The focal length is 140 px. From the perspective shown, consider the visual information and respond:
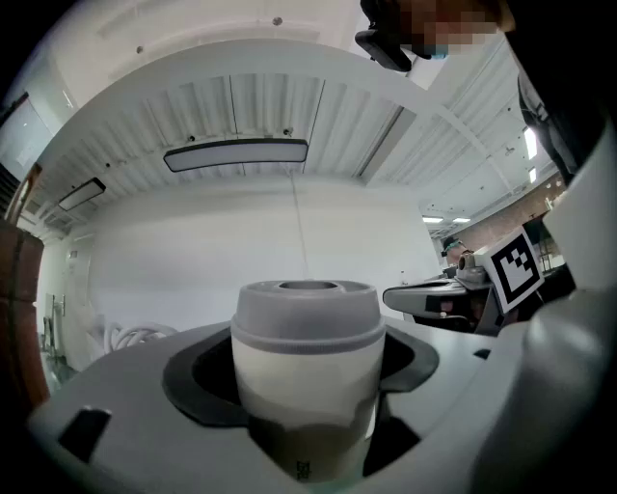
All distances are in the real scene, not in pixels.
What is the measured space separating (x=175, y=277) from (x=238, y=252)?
65.8 centimetres

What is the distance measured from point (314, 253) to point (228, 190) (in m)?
1.165

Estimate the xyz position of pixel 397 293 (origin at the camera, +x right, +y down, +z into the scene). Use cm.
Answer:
(12.1, 6.2, 17.2)

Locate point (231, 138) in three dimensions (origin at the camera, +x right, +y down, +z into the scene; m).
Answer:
(-0.698, -1.012, 1.080)

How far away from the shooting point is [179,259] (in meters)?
1.119

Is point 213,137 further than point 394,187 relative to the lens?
No

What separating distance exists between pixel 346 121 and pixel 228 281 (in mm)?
1827

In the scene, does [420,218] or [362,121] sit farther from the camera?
[420,218]

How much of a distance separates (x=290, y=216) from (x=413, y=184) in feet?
7.288

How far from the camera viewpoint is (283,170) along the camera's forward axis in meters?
1.602

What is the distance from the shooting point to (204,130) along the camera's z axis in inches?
36.44

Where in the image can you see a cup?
(307, 368)

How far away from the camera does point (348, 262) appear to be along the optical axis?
4.600 ft

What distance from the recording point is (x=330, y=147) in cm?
138.6

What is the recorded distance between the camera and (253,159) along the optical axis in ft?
3.318

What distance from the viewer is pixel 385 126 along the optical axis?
1.154 metres

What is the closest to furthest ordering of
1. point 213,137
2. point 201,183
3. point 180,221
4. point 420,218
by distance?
1. point 213,137
2. point 180,221
3. point 201,183
4. point 420,218

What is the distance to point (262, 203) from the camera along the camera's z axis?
4.765 feet
